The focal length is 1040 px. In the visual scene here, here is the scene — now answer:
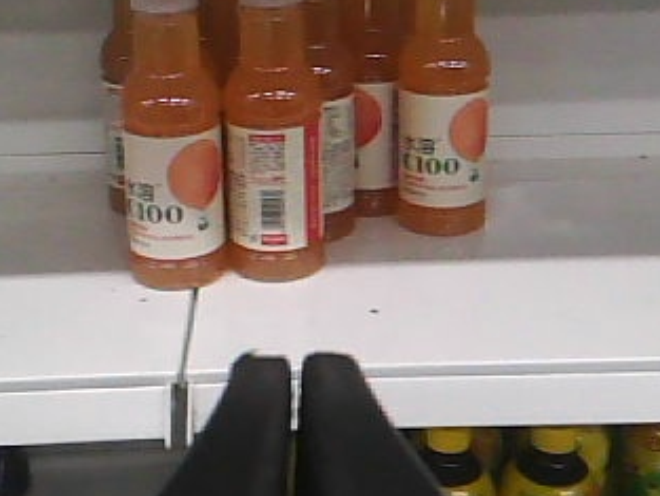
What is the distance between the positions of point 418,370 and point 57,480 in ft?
1.68

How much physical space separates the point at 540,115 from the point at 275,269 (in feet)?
1.06

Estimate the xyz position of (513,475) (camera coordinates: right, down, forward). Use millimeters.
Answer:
(120, 150, 711)

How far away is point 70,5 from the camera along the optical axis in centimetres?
83.1

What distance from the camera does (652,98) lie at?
883mm

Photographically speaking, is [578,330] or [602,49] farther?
[602,49]

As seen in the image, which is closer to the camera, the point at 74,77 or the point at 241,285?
the point at 241,285

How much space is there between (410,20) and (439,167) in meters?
0.11

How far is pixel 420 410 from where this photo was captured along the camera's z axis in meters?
0.59

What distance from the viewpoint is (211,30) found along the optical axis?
67.2cm

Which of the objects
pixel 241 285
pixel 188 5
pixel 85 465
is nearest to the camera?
pixel 188 5

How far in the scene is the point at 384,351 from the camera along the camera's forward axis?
0.60 metres

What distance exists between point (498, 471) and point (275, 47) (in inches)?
12.79

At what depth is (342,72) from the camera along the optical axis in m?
0.70

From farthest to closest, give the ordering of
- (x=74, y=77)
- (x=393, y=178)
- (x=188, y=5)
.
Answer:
1. (x=74, y=77)
2. (x=393, y=178)
3. (x=188, y=5)

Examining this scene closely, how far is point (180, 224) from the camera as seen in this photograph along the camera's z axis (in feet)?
2.16

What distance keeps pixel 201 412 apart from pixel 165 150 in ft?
0.53

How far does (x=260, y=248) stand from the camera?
675 mm

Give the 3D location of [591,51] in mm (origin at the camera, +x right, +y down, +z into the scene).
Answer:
(216, -163, 867)

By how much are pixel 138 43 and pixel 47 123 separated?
268mm

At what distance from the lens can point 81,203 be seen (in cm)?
81.2

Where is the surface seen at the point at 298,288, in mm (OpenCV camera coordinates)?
(-21, 26, 678)

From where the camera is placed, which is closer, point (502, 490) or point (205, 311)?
point (205, 311)
